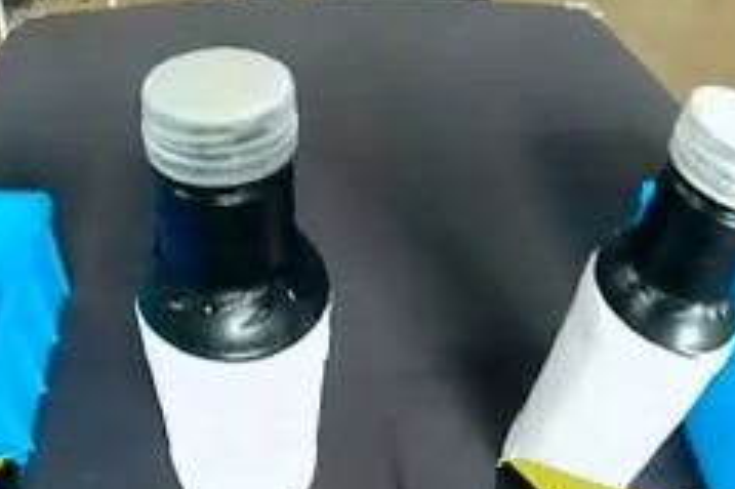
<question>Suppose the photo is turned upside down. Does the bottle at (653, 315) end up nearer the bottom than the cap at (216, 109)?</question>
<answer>no</answer>
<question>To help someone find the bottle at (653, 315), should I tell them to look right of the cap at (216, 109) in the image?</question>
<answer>yes</answer>
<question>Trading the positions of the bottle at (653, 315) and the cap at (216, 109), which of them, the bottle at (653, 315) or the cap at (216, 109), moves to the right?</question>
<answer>the cap</answer>
